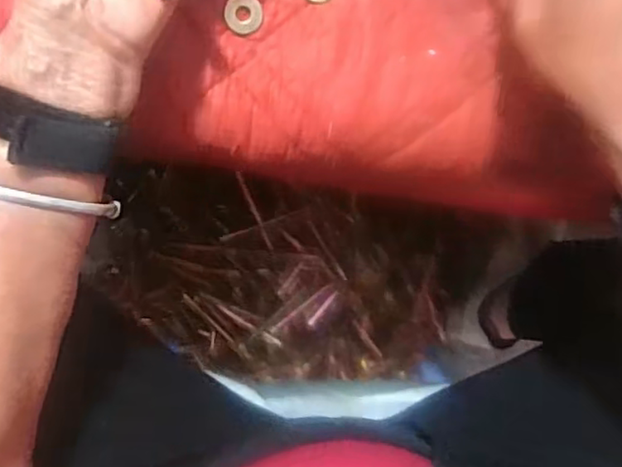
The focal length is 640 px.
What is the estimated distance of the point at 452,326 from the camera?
0.818 metres

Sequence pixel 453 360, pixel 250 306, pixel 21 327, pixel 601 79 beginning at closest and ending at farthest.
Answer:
pixel 601 79 → pixel 21 327 → pixel 250 306 → pixel 453 360

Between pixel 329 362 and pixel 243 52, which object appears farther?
pixel 329 362

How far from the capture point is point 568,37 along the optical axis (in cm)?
26.4

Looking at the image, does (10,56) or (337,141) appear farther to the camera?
(337,141)

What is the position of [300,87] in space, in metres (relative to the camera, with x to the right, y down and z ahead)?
(-0.006, -0.085, 0.370)

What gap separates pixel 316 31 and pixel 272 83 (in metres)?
0.040

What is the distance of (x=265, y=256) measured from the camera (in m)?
0.694

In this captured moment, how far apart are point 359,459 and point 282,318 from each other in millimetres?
302

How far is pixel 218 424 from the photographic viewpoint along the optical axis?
0.447 metres

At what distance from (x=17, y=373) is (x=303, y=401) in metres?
0.281

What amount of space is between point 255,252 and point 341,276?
9.9 cm

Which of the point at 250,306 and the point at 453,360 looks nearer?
the point at 250,306

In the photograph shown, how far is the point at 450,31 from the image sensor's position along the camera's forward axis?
1.258ft

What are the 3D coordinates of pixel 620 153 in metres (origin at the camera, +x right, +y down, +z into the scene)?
(0.130, -0.034, 0.265)

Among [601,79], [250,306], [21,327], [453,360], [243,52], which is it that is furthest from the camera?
[453,360]

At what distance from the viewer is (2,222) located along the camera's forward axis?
0.904ft

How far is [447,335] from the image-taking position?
82.0 centimetres

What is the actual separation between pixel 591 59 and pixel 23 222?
0.819ft

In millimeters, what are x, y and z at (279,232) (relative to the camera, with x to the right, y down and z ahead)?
(-34, -1, 689)

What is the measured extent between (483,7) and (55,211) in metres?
0.269

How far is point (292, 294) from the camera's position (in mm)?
705

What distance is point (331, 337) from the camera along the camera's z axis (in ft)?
2.407
